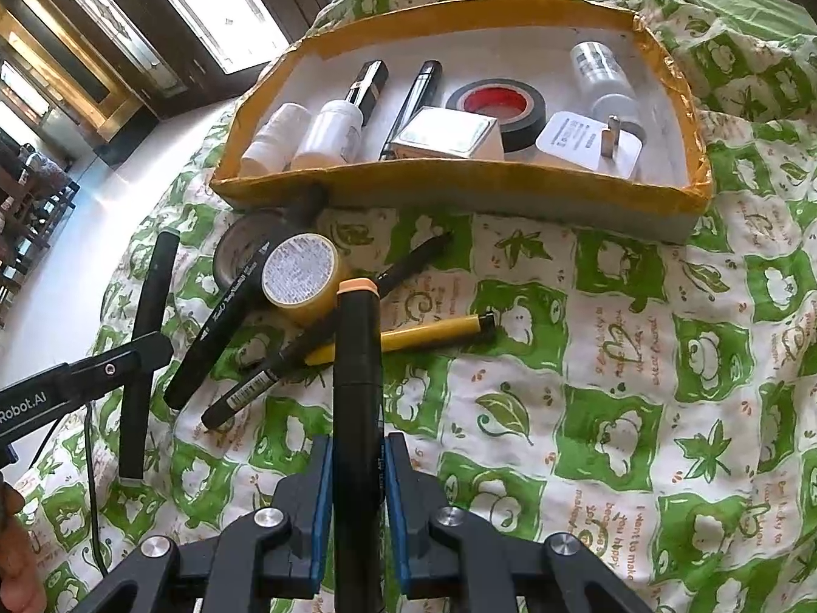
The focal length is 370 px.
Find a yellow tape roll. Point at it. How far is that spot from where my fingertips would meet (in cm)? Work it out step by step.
Where the fingertips would meet: pixel (362, 449), depth ≈ 12.9 cm
Yellow tape roll: pixel (305, 270), depth ≈ 17.2 cm
Ahead = object depth - fingertip depth = 17.2 - 12.9 = 4.3 cm
Right of the fingertips ≈ -2.7 cm
Down from the fingertips ≈ -7.2 cm
Distance = √(ahead² + right² + down²) = √(4.3² + (-2.7)² + (-7.2)²) = 8.8 cm
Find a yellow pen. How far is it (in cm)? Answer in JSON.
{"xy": [440, 333], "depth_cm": 15.4}
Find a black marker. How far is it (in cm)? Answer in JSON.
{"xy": [423, 89], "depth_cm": 20.7}
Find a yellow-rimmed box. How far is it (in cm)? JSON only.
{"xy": [305, 75], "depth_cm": 27.1}
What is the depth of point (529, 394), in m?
0.134
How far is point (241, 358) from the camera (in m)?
0.200
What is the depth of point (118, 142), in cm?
193.6
